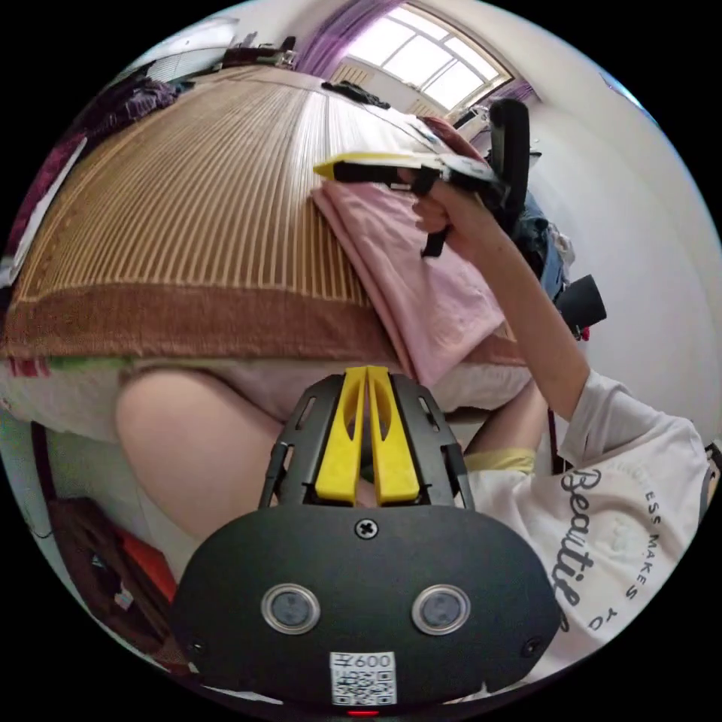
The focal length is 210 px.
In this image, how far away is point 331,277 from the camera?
0.882 feet

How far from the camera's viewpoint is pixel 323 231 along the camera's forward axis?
281mm

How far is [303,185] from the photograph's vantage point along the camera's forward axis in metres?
0.28

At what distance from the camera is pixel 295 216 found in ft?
0.82

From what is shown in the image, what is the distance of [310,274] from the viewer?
25.3 centimetres

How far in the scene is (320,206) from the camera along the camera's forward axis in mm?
286

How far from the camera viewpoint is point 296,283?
0.24m
